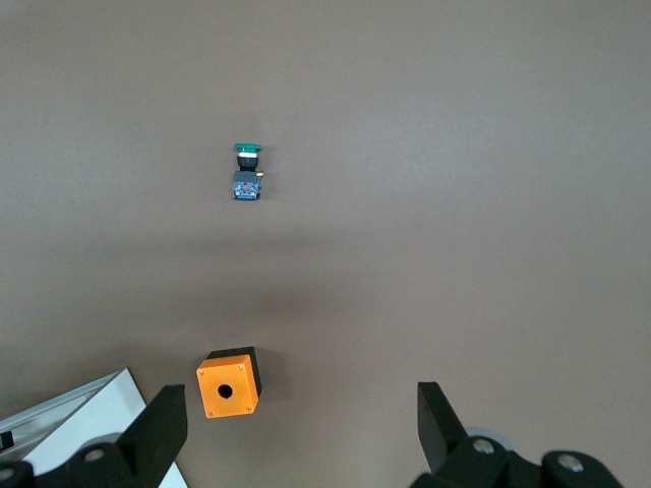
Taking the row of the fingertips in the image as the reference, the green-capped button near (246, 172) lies above it.
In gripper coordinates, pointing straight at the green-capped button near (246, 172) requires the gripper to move up.
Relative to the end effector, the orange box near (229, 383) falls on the left.
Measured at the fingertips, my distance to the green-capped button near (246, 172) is 43 cm.
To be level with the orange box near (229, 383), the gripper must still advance 38 cm.
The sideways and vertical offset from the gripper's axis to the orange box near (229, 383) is 13 cm to the left and 18 cm down.
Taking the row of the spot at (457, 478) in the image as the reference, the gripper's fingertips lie above it.
